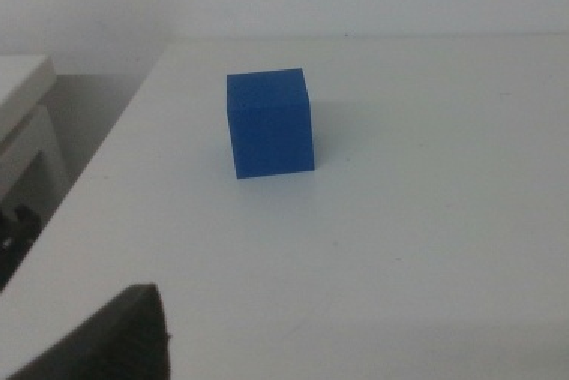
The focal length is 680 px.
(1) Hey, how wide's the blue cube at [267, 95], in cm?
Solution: 5.0 centimetres
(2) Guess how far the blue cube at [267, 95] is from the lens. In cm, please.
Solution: 43.8 centimetres
